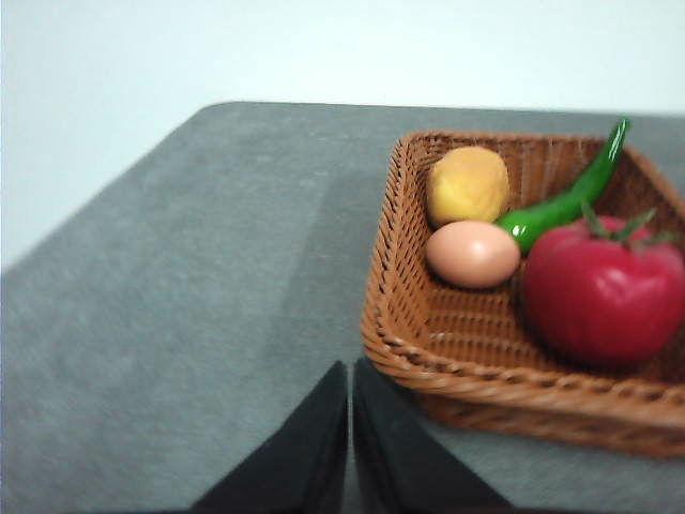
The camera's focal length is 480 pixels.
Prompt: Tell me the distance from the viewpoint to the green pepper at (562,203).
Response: Roughly 0.365 m

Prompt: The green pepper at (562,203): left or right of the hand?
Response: Right

